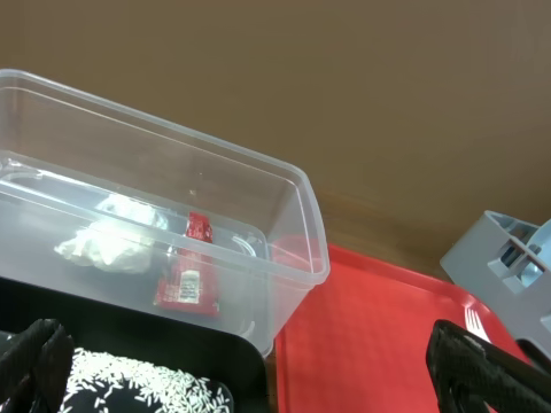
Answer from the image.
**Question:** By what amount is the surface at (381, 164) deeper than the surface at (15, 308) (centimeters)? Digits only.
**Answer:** 41.9

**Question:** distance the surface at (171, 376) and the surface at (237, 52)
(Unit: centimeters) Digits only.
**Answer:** 43.7

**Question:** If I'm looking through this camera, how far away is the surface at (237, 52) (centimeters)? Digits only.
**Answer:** 52.9

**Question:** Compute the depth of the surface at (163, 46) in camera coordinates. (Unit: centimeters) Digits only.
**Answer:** 51.4

